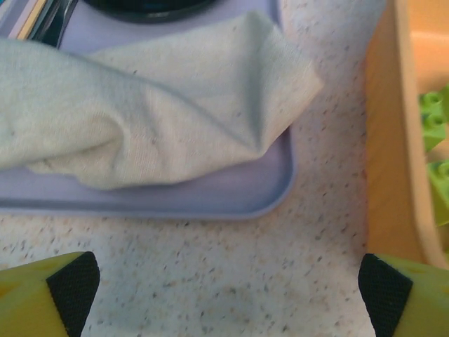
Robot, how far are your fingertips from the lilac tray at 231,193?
Roughly 0.073 m
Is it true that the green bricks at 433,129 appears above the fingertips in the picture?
Yes
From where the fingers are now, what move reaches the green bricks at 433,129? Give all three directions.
Right: 0.117 m, up: 0.022 m and forward: 0.082 m
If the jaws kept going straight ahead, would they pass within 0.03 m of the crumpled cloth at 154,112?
No
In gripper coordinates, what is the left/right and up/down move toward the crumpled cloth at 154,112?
Left: 0.041 m and up: 0.032 m
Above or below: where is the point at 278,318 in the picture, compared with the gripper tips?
Below
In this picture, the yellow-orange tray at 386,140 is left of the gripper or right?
Right
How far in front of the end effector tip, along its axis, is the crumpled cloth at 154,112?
Roughly 0.078 m
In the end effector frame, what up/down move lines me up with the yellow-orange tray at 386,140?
Up: 0.022 m
